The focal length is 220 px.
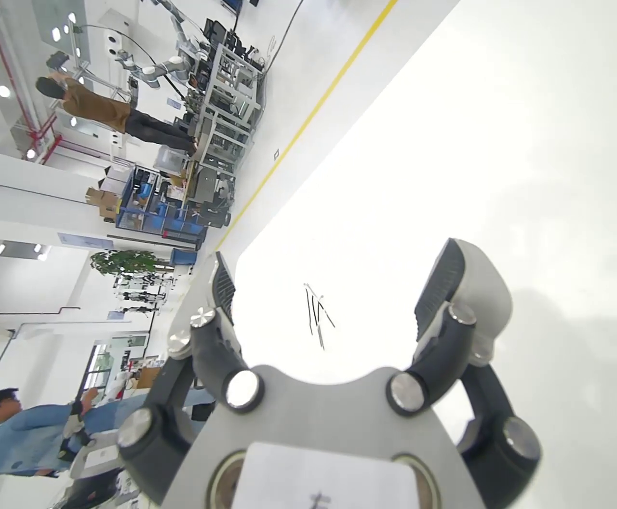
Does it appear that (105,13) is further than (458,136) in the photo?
Yes

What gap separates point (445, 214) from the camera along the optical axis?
0.860 feet

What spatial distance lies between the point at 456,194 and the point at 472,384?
235mm

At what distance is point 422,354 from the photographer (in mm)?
69

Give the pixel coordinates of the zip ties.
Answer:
(315, 314)

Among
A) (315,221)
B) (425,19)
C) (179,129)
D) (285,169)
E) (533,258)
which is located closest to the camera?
(533,258)

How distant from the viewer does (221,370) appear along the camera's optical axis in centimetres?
6.5

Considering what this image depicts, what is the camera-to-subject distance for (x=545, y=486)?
0.520ft

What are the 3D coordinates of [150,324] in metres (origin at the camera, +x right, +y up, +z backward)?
(-4.114, -2.013, -4.995)

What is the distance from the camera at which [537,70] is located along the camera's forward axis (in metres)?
0.221

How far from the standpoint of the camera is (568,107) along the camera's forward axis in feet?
0.642

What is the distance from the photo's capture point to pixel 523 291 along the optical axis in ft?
0.636

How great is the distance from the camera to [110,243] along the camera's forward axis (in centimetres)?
415.3

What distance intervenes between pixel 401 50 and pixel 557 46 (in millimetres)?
1551

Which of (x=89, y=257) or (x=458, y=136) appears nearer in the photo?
(x=458, y=136)

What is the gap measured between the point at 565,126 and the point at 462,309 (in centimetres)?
24.3

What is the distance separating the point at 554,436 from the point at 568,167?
219 millimetres

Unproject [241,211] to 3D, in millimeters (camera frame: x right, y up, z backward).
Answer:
(-1352, 413, -3376)
